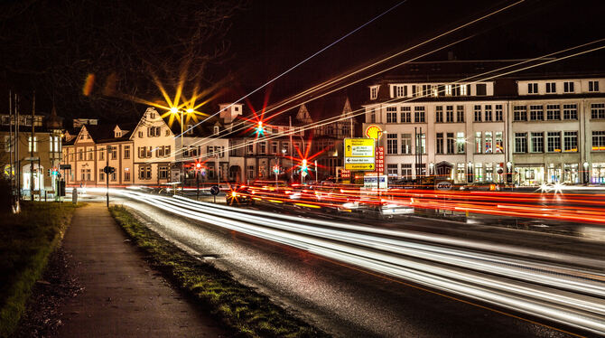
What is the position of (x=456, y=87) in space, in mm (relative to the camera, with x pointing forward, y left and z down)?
(64812, -20529, -10897)

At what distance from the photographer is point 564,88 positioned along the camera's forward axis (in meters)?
63.6

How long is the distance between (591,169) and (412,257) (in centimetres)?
6039

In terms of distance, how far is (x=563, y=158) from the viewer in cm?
6334

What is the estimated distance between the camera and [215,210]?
1176 inches

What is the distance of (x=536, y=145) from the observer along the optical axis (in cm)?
6456

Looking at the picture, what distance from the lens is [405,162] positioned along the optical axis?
66.5m

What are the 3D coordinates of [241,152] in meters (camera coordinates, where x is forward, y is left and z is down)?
(77.31, 9.70, -2.66)

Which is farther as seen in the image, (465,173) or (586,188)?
(465,173)

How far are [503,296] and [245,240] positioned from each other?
9.63 metres

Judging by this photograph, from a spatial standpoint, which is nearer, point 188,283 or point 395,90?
point 188,283

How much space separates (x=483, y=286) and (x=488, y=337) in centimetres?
282

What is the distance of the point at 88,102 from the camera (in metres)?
10.2

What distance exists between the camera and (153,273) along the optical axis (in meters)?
10.2

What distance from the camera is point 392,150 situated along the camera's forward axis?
219ft

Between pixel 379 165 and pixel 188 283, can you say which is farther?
pixel 379 165

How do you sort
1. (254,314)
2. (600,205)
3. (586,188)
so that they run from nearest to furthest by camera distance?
(254,314) → (600,205) → (586,188)

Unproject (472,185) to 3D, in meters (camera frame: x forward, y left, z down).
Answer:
(57.19, -20.03, 1.97)

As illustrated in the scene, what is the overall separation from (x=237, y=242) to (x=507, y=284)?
8.99m

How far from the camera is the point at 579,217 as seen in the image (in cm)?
2042

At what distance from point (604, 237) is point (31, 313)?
18.0 m

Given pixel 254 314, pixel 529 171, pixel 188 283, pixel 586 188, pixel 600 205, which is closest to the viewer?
pixel 254 314

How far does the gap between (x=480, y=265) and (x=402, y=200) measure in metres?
21.2
